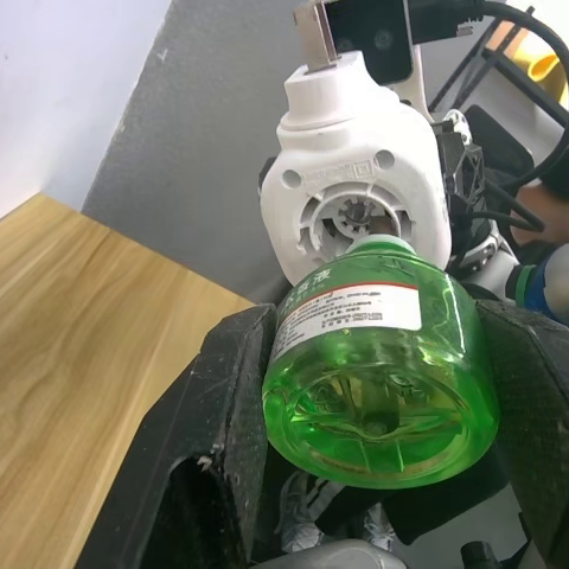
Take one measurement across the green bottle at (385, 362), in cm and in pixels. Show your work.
Physical span: about 4.0 cm
Endpoints: (265, 385), (483, 344)
Span in pixels = sqrt((483 - 265)^2 + (385 - 344)^2) = 222 px
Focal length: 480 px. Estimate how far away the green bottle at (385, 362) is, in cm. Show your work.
Distance = focal length * physical span / span in pixels = 480 * 4.0 / 222 = 8.6 cm
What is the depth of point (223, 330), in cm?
8.4
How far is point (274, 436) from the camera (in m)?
0.090
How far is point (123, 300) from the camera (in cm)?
48.6
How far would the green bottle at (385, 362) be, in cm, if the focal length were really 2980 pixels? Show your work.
Distance = focal length * physical span / span in pixels = 2980 * 4.0 / 222 = 53.7 cm
